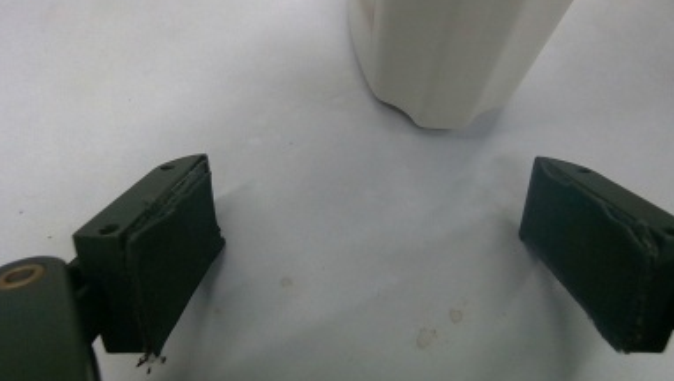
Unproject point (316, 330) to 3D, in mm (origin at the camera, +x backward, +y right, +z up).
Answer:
(-95, -5, -35)

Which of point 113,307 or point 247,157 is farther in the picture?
point 247,157

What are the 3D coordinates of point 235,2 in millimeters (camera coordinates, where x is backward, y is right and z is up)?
(-138, -37, 68)

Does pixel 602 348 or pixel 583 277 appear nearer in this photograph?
pixel 583 277

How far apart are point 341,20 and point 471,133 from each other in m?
0.06

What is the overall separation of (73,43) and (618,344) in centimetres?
17.2

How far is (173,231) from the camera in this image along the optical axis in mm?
74

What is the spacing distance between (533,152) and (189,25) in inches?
4.79

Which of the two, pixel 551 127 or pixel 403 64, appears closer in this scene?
pixel 403 64

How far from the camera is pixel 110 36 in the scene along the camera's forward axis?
132 mm

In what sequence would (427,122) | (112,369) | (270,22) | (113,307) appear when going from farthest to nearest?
1. (270,22)
2. (427,122)
3. (112,369)
4. (113,307)

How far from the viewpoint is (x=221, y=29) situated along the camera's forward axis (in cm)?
13.3

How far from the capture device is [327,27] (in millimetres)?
132

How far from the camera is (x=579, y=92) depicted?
0.12 m

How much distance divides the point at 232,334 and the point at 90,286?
4.1 cm

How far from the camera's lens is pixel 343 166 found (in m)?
0.11

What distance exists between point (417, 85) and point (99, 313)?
8.5cm

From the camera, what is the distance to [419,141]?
0.12m

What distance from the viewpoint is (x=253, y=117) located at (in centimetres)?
11.9

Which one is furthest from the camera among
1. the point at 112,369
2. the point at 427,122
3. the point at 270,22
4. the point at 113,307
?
the point at 270,22

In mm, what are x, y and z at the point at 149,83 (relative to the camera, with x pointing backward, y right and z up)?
(-124, -61, 35)

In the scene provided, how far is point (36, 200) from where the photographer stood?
0.359 ft
